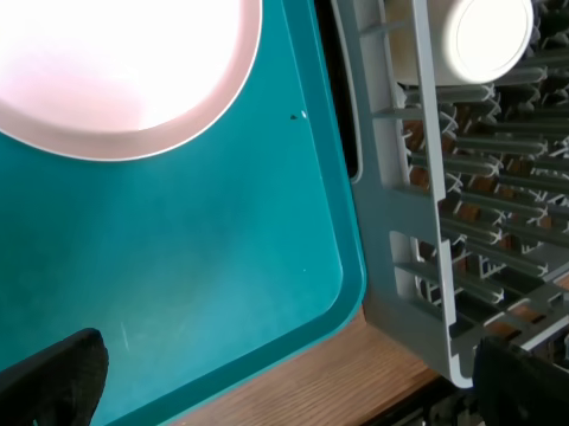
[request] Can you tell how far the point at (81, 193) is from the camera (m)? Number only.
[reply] 0.247
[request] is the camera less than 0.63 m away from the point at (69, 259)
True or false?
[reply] True
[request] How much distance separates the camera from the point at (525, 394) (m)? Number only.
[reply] 0.074
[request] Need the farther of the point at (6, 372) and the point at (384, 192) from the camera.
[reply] point at (384, 192)
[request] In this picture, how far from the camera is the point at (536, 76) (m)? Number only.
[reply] 0.263
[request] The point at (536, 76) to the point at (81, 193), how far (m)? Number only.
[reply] 0.317
